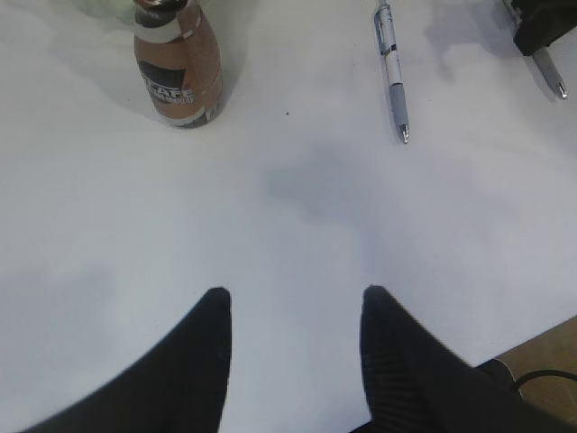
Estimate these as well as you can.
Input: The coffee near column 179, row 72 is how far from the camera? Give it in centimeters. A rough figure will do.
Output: I'd estimate 29 centimeters.
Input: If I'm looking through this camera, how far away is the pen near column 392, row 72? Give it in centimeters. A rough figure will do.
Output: The depth is 40 centimeters.
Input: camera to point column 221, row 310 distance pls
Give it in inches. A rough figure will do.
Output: The depth is 4 inches.
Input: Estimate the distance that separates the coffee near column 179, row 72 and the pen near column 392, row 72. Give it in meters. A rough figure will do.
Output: They're about 0.20 meters apart.
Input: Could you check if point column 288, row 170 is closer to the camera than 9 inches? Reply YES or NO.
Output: NO.
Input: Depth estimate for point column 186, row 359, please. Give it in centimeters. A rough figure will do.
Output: I'd say 8 centimeters.
